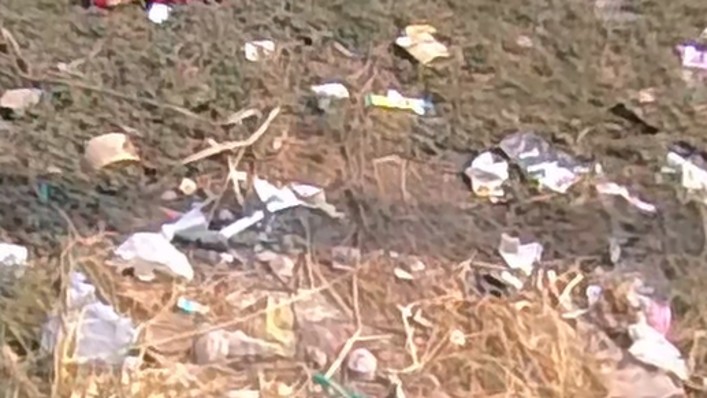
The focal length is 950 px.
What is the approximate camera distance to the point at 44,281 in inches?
42.58

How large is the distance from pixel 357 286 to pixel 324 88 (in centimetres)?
39.2

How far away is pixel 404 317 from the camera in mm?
1174

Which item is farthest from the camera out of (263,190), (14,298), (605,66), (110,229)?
(605,66)

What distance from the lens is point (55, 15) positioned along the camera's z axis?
1489 mm

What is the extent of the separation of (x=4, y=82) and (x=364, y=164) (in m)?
0.544

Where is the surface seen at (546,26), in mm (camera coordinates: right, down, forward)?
(325, -295, 1694)

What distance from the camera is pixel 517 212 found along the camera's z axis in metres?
1.357

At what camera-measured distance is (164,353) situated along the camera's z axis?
1048 millimetres

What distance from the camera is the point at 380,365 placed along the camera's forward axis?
3.638ft

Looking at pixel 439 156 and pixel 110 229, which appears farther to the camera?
pixel 439 156

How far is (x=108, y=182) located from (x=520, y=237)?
55.8 cm

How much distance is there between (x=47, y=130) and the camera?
1.294 m

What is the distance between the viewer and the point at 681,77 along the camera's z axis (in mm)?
1657

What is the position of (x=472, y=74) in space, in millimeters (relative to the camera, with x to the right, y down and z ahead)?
(184, -197, 1549)

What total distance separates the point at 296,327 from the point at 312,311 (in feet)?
0.114

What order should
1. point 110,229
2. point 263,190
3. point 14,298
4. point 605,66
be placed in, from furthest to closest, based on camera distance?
point 605,66
point 263,190
point 110,229
point 14,298

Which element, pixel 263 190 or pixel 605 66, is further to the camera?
pixel 605 66

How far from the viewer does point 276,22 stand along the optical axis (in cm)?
157.0

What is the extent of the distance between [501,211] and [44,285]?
63.4 cm

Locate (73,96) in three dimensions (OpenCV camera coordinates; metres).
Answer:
(-0.410, -0.151, 1.350)

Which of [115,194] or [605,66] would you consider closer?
[115,194]

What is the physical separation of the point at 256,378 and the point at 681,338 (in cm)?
51.5
